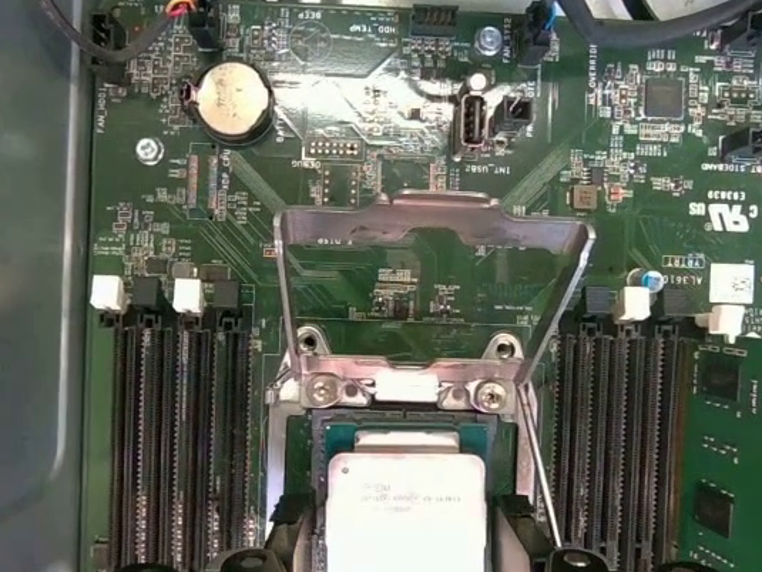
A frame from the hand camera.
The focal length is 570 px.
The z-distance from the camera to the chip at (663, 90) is 16.2 cm.
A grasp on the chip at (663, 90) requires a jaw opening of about 1.1 cm.
